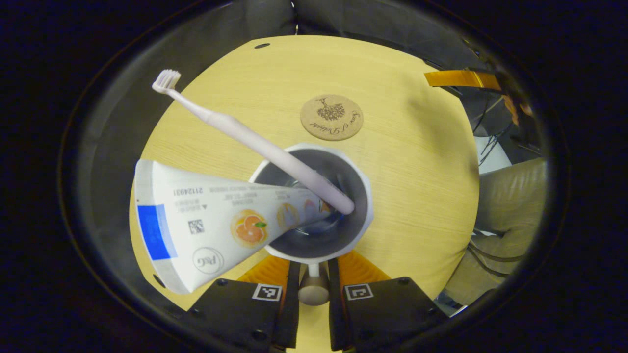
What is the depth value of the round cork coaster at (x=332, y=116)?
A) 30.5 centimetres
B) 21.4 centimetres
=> B
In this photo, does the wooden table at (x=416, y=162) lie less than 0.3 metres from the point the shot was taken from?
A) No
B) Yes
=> B
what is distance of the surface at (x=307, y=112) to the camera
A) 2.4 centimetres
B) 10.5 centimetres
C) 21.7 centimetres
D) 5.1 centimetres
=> C
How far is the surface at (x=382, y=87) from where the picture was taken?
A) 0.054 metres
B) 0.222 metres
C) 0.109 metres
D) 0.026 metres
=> B
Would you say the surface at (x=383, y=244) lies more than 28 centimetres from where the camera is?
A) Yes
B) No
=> B
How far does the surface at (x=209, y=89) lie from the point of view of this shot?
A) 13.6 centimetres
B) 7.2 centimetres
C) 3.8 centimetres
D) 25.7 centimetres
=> D
